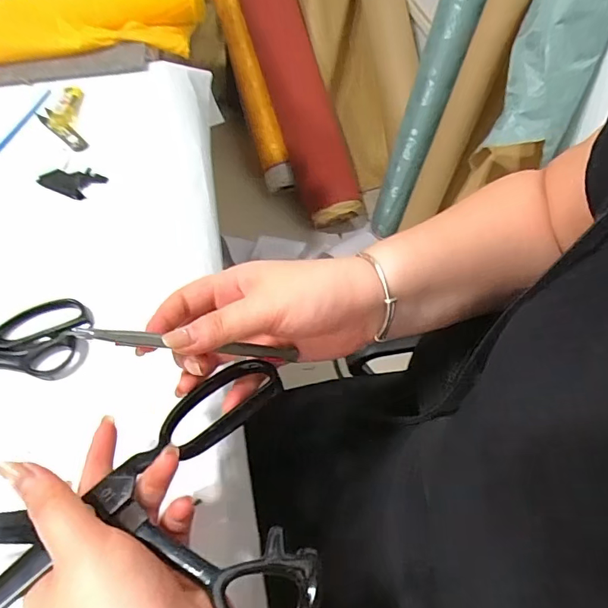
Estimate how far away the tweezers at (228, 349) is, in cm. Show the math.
Edge pixels: (71, 333), (298, 356)
Actual size across the view ≈ 14.3 cm
Size in the image = √((298 - 71)² + (356 - 333)²) = 228 px
Focal length ≈ 460 px
Distance = focal length · actual size / size in the image = 460 · 14.3 / 228 = 28.9 cm
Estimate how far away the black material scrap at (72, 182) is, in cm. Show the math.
Edge pixels: (36, 181), (108, 179)
Actual size across the view ≈ 7.7 cm
Size in the image = √((108 - 36)² + (181 - 179)²) = 72 px
Distance = focal length · actual size / size in the image = 460 · 7.7 / 72 = 49.2 cm
